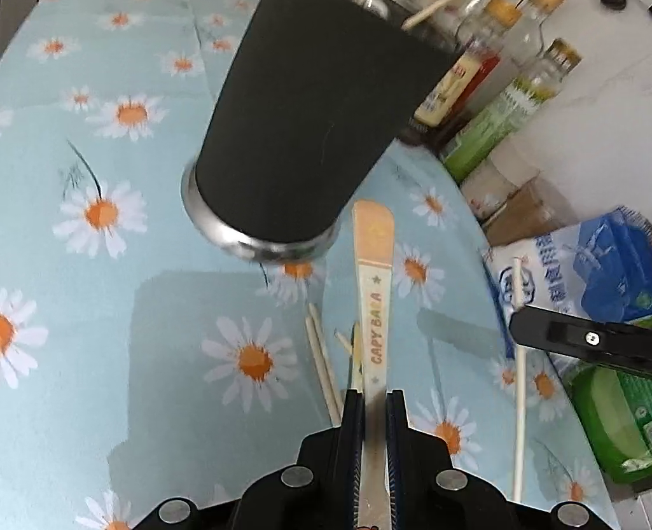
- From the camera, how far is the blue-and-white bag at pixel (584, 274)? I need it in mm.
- 298 mm
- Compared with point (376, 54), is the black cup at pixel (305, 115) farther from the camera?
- yes
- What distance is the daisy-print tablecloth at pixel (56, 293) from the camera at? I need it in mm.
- 178 mm
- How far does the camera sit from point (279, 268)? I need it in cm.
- 25.3 cm
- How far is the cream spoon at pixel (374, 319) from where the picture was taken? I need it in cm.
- 13.4 cm
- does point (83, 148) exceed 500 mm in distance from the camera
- no
